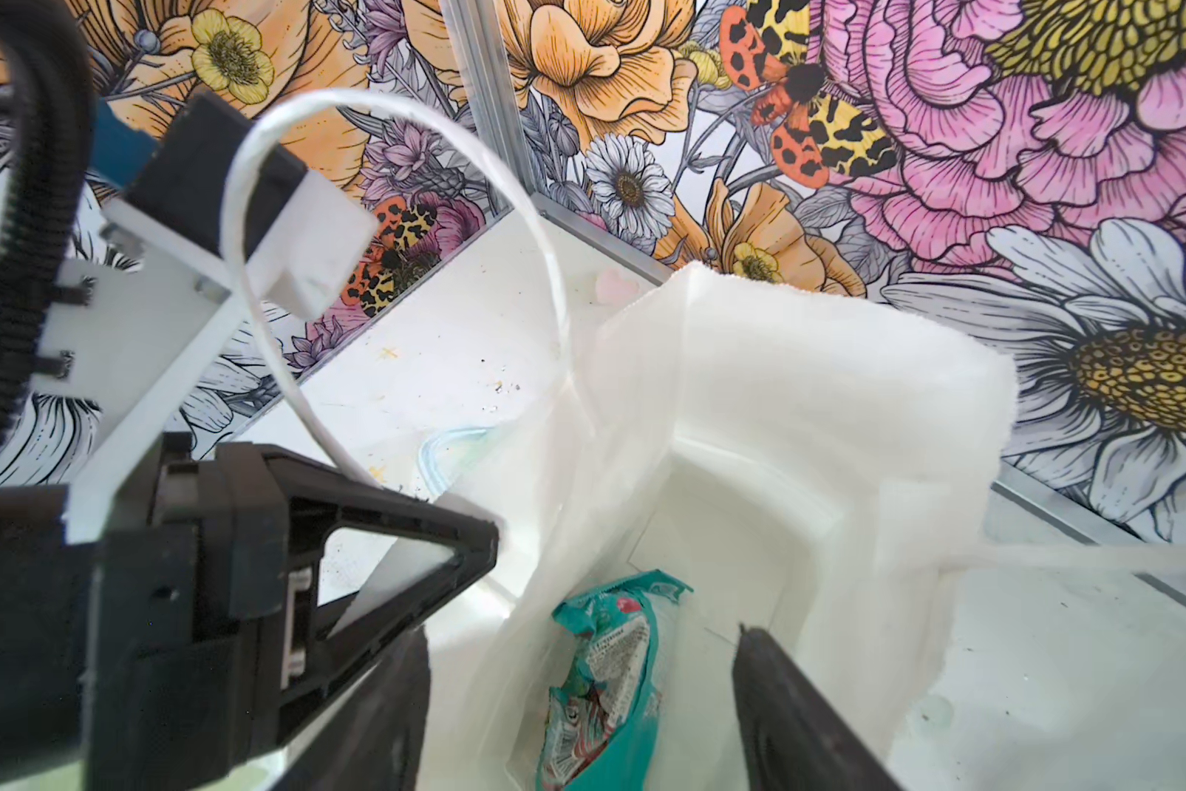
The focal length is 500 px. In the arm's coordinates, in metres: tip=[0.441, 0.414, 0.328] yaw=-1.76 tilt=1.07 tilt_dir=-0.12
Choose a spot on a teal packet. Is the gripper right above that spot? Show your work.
Teal packet: pixel (603, 718)
Going straight down, the gripper lands at: (627, 709)
Gap right in the image ≈ -0.014 m
Gap up in the image ≈ -0.005 m
Image right, in the arm's axes = (cos(yaw), sin(yaw)) = (cos(-1.76), sin(-1.76)) = (-0.188, -0.982)
Image up, in the arm's axes = (-sin(yaw), cos(yaw)) = (0.982, -0.188)
Move = gap right * image right + gap up * image up = -0.014 * (-0.188, -0.982) + (-0.005) * (0.982, -0.188) = (-0.002, 0.015) m
Goal = tip + move = (0.441, 0.414) + (-0.002, 0.015) = (0.439, 0.429) m
Distance to move = sqrt((-0.002)^2 + 0.015^2) = 0.015 m
Lined up (within 0.02 m)? 0.015 < 0.02, so yes
